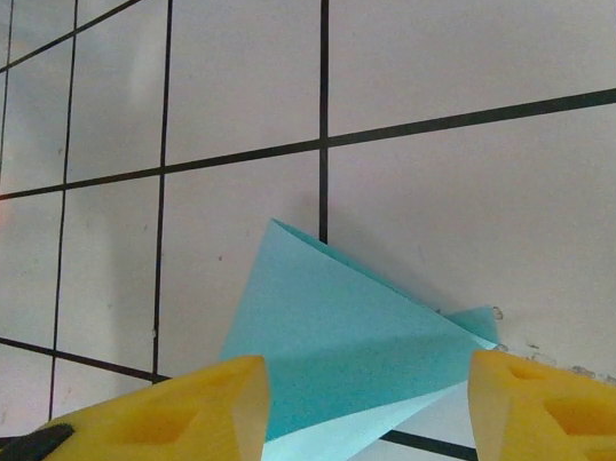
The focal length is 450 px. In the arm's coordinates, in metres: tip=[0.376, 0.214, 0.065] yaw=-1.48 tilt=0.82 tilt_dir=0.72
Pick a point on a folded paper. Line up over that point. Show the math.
Folded paper: pixel (345, 355)
Where the gripper would land: (453, 349)
Offset right in the image ≈ -0.039 m
Offset up in the image ≈ -0.005 m
Image right, in the arm's axes = (cos(yaw), sin(yaw)) = (cos(-1.48), sin(-1.48)) = (0.091, -0.996)
Image up, in the arm's axes = (-sin(yaw), cos(yaw)) = (0.996, 0.091)
Move = offset right * image right + offset up * image up = -0.039 * (0.091, -0.996) + (-0.005) * (0.996, 0.091) = (-0.009, 0.038) m
New position = tip + move = (0.376, 0.214) + (-0.009, 0.038) = (0.367, 0.252) m
Distance to move = sqrt((-0.009)^2 + 0.038^2) = 0.039 m
Lined up before moving (within 0.02 m)? 0.039 >= 0.02, so no
